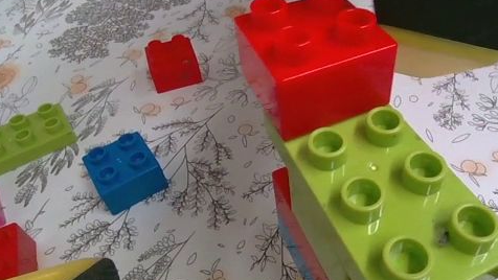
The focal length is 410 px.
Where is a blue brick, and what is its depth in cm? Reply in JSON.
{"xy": [125, 170], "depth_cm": 20.7}
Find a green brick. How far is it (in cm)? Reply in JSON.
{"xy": [8, 146], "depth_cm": 23.3}
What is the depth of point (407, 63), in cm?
11.8
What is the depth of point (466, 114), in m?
0.257
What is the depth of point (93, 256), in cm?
19.4
